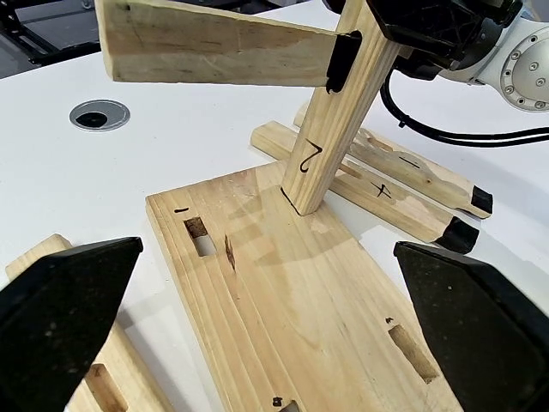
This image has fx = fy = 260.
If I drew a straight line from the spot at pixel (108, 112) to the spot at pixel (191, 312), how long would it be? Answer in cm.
24.7 cm
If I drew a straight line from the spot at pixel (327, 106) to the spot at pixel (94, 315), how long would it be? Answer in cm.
17.1 cm
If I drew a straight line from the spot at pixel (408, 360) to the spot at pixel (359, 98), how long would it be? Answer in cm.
16.7 cm
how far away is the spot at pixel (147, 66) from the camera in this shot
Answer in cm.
10.5 cm
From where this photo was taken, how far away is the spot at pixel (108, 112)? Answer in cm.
27.9 cm
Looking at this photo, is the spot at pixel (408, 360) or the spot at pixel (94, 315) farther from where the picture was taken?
The spot at pixel (408, 360)
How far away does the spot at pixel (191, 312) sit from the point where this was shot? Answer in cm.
15.8 cm
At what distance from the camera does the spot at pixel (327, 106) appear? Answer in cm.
17.7 cm
